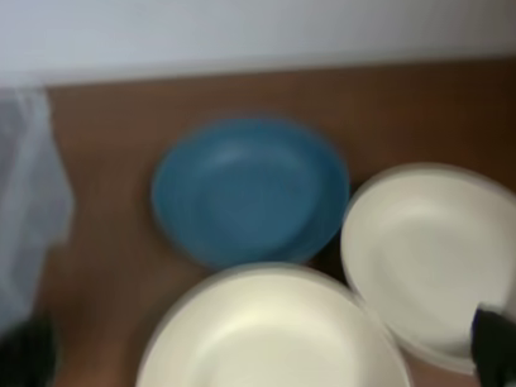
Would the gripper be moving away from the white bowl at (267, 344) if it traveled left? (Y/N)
Y.
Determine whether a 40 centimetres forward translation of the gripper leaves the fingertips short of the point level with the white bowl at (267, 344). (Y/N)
N.
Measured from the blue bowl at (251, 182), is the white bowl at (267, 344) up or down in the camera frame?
down
